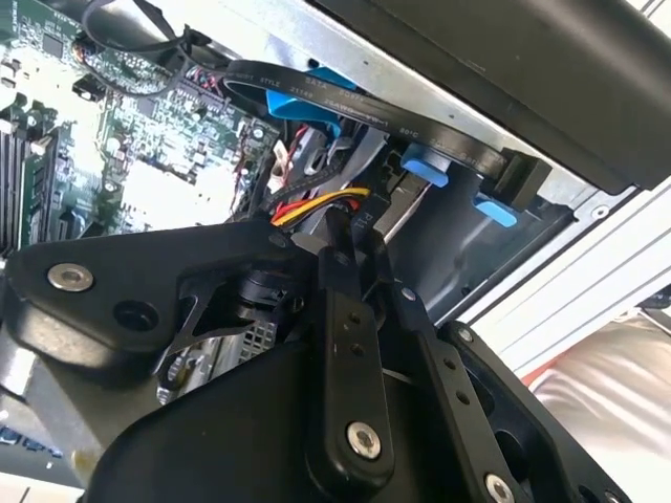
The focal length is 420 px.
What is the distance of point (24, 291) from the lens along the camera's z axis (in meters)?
0.06

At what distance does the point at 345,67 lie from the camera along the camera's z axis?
0.11m

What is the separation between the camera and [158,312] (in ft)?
0.24

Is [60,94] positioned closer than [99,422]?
No

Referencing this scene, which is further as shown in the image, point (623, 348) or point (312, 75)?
point (623, 348)

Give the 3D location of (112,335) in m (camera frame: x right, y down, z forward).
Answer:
(-0.035, 0.013, 0.065)

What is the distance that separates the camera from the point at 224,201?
1.052 ft

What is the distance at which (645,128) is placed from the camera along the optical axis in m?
0.12

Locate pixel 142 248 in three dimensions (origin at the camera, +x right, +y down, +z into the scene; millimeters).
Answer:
(-40, 0, 85)

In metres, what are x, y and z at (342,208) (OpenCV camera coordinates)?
(0.003, -0.015, 0.146)

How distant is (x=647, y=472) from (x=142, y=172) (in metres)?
0.79

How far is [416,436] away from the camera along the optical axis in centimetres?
7.8

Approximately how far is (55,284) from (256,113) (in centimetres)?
22.8

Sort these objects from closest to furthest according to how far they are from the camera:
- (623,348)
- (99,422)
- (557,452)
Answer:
(99,422) → (557,452) → (623,348)

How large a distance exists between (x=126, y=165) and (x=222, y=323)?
0.24 meters

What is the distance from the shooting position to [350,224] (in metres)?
0.14

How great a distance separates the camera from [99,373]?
0.07 meters

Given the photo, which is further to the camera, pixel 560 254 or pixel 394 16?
pixel 560 254

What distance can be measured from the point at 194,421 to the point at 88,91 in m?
0.28

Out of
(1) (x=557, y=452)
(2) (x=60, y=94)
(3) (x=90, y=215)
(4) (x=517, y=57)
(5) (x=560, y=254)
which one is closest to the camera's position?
(1) (x=557, y=452)

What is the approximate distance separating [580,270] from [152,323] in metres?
0.41

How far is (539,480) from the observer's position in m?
0.08

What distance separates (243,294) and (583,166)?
106mm
